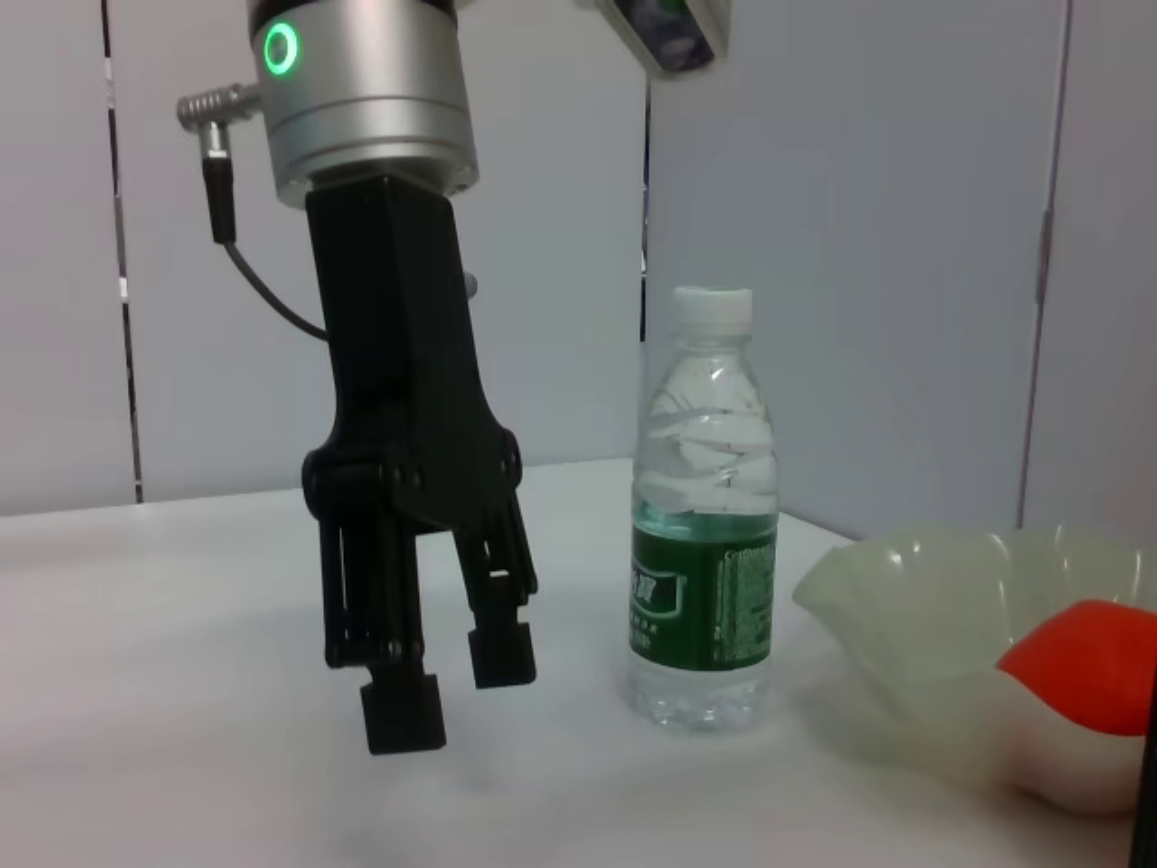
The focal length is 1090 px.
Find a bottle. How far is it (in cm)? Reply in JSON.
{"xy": [705, 460], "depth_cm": 41.8}
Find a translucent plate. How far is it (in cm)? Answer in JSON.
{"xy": [926, 606], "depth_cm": 51.1}
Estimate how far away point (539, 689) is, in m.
0.48
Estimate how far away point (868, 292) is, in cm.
68.7
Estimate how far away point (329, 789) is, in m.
0.40
